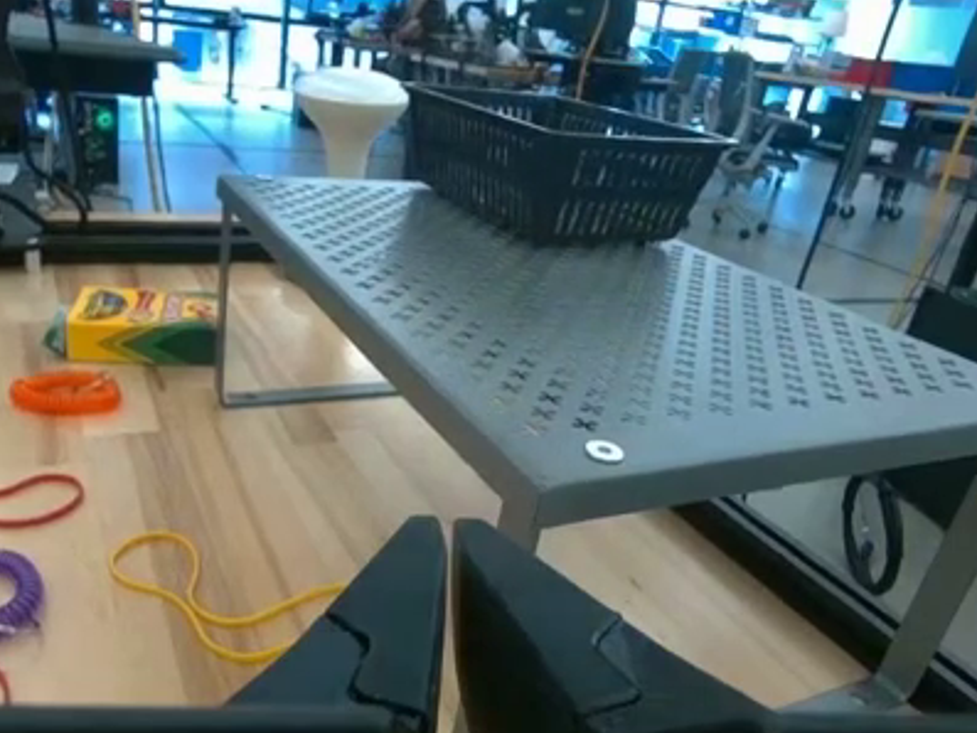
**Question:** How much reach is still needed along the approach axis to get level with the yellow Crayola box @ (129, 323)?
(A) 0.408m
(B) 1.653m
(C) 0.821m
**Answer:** A

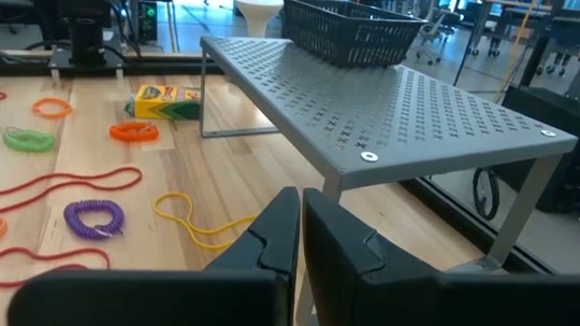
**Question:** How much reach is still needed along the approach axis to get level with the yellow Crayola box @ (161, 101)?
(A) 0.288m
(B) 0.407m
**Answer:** B

